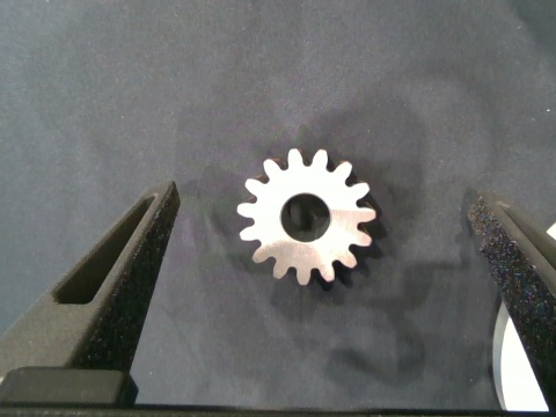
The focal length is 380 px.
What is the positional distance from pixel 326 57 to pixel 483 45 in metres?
0.06

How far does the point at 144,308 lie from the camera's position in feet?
0.32

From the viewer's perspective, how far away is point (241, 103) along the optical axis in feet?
0.45

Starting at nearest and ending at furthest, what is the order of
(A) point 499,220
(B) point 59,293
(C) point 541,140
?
(B) point 59,293, (A) point 499,220, (C) point 541,140

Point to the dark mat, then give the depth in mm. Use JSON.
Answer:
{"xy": [96, 94], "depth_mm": 144}

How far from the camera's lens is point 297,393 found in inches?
5.95

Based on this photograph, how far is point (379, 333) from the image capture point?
0.473 feet

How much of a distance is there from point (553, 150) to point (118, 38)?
16.2 centimetres

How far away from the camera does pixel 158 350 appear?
0.511ft

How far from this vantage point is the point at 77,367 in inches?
2.59

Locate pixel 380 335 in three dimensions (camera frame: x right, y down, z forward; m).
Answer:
(0.040, 0.049, 0.144)

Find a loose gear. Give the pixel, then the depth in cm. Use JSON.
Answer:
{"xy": [307, 217], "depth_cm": 14.1}

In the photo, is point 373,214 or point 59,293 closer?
point 59,293

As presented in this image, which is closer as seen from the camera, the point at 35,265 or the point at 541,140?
the point at 541,140

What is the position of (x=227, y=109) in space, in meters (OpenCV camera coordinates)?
(-0.018, -0.036, 0.139)

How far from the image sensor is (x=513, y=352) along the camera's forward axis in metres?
0.13

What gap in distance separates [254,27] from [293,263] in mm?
85

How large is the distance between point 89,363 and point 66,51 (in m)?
0.12

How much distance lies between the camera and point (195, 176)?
0.472 feet
